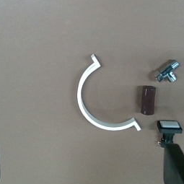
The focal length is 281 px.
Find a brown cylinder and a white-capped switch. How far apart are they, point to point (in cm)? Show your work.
Brown cylinder: at (146, 100), depth ≈ 61.9 cm
White-capped switch: at (169, 127), depth ≈ 62.5 cm
Difference in the image plane ≈ 8.0 cm
Depth difference = 62.5 − 61.9 = 0.6 cm
Total distance = √(difference in the image plane² + depth difference²) = √(8.0² + 0.6²) = 8.0 cm
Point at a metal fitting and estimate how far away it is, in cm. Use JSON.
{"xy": [167, 71], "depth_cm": 61.5}
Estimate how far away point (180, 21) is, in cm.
61.9
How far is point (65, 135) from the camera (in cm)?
64.6
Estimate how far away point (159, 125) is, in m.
0.639
